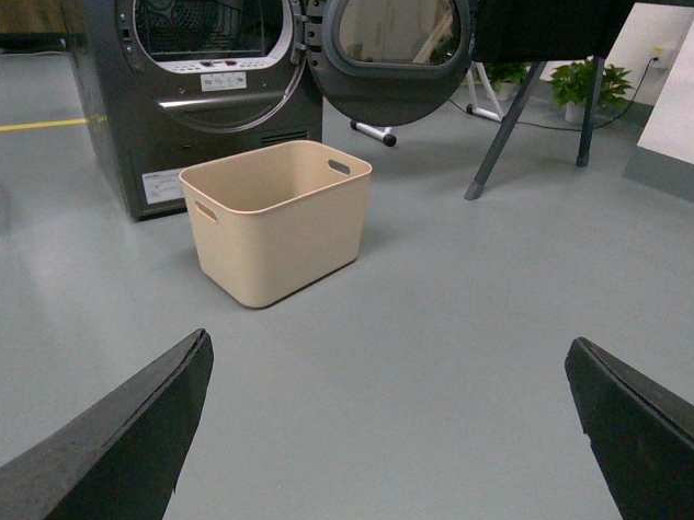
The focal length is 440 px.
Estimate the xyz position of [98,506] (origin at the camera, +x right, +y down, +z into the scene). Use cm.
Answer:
(-3.6, 3.6, 6.2)

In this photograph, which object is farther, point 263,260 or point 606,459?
point 263,260

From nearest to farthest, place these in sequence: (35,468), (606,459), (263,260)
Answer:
(35,468) < (606,459) < (263,260)

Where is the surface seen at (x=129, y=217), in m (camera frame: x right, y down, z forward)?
(-0.614, -0.121, 1.233)

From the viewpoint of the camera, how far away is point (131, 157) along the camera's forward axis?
43.91 inches

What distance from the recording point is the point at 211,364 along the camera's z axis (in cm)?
10.4

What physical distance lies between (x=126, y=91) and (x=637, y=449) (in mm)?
1215

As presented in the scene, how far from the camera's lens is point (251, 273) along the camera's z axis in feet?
2.872

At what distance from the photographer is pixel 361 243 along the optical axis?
1.202 metres

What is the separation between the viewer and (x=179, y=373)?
3.23 inches

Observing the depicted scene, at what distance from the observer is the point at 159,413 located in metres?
0.076

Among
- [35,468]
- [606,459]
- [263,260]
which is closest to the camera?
[35,468]

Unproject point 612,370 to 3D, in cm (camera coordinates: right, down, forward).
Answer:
(5.3, 2.2, 8.6)

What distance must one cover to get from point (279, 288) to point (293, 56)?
685mm

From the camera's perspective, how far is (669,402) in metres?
0.077

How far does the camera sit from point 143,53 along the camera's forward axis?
3.420ft

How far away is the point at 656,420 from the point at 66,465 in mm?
93

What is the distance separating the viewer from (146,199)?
3.876 feet

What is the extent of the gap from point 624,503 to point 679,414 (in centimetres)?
2.4

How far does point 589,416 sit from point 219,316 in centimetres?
88.4

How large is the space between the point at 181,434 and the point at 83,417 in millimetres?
21
